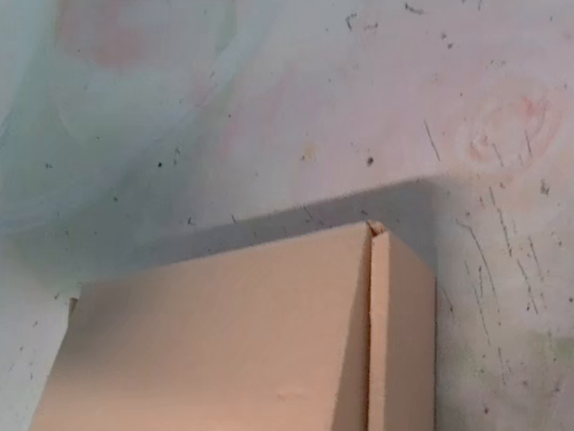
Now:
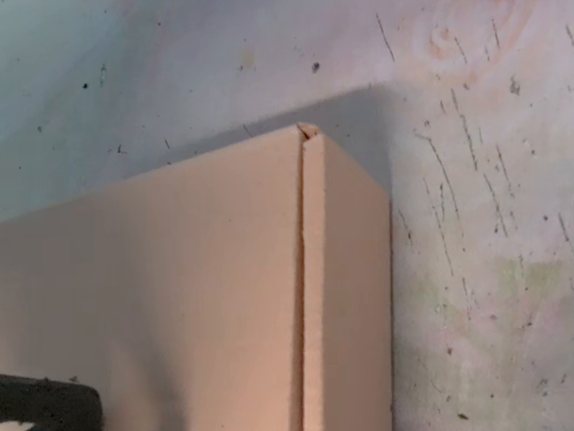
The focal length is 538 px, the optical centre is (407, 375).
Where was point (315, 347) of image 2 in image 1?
[380, 410]
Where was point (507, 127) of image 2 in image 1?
[538, 221]
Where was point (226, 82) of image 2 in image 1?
[289, 168]
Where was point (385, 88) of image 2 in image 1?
[431, 183]
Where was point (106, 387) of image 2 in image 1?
moved
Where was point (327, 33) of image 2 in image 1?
[380, 132]
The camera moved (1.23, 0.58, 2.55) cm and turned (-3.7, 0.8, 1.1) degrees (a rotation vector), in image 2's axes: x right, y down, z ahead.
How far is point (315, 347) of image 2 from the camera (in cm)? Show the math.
Same point in image 1: (380, 410)
Lens distortion: small
Corrected for the turn = (380, 410) rotated by (3.7, -0.8, -1.1) degrees = (373, 376)
Parallax in x = 373 - 315 = 58 px
Pixels from centre = 373 - 407 = -34 px
Depth = (focal length * move right - pixels from centre * move ahead) / parallax = (538 * 1.23 - (-34) * 2.55) / 58 = (661.74 - (-86.7)) / 58 = 748.44 / 58 = 12.9 cm
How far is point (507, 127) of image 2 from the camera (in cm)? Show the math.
Same point in image 1: (538, 221)
Lens distortion: small, but non-square pixels can throw off triangulation
Depth by eye: about 16.3 cm
